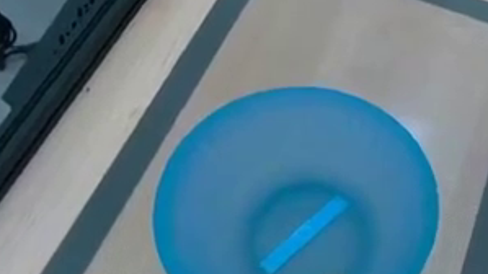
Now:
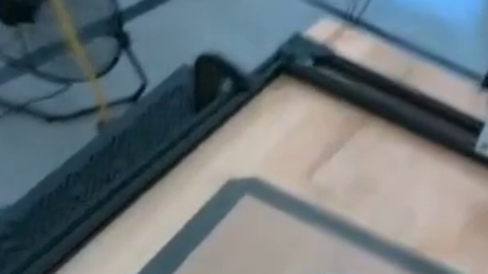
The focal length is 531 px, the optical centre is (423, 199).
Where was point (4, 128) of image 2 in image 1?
out of view
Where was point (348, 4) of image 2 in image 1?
out of view
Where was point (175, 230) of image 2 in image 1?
[212, 1]
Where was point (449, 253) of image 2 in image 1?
out of view
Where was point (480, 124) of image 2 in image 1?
out of view
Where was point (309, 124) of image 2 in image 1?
out of view
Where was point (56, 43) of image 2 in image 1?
out of view
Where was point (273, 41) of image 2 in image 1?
out of view
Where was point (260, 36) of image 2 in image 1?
out of view
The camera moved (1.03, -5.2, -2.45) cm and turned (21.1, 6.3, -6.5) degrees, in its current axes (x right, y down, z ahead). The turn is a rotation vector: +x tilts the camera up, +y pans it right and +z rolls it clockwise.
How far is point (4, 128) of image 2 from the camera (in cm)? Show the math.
Match in image 1: out of view, so can't triangulate
Depth by eye ≈ 155.1 cm
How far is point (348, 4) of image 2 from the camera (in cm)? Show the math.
Match in image 1: out of view, so can't triangulate
Depth by eye ≈ 268.9 cm
